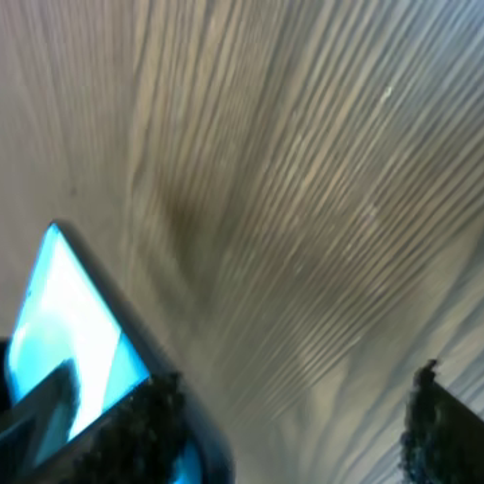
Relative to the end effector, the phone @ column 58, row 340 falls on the left.
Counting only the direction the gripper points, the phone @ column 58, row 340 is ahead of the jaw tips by 2.4 inches.
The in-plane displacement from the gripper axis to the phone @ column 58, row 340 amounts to 3.6 inches to the left and 1.2 inches down.
